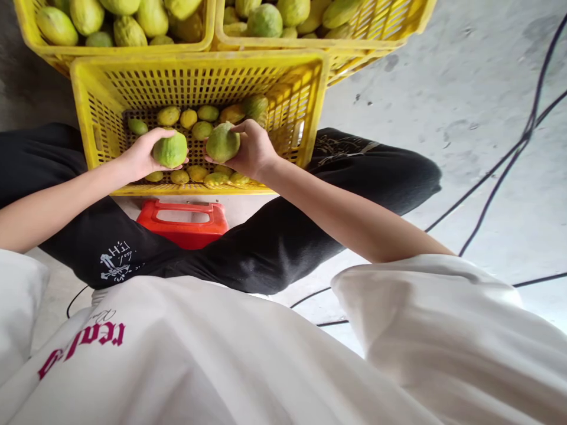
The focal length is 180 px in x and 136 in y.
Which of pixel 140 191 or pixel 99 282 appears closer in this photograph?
pixel 99 282

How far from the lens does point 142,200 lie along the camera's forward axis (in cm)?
56.5

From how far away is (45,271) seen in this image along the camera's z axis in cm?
11.4

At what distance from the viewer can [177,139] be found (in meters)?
0.247

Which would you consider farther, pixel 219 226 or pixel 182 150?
pixel 219 226

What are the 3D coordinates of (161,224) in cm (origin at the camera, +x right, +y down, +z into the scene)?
(-27.6, 4.2, 39.1)

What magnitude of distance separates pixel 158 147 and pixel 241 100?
407 millimetres

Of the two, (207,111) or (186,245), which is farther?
(207,111)

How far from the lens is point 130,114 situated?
0.436m

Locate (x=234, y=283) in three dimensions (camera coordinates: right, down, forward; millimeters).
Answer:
(-73, 162, 319)

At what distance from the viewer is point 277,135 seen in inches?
22.27

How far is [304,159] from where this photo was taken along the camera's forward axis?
47.3 centimetres

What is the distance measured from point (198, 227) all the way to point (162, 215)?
26.2 cm

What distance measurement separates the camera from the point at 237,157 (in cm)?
31.1

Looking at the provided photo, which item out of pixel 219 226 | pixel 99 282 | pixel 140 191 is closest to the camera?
pixel 99 282

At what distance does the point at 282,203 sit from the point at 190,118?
1.482 ft

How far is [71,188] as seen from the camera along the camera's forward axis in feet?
0.451

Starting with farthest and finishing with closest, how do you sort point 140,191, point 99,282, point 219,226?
point 219,226 > point 140,191 > point 99,282

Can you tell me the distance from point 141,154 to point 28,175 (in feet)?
0.483

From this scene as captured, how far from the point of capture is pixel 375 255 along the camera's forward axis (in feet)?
0.909

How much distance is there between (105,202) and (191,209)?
1.077 feet

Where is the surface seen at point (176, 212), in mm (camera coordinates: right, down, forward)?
(-366, 0, 619)

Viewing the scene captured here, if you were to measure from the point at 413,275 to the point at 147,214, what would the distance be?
19.71 inches
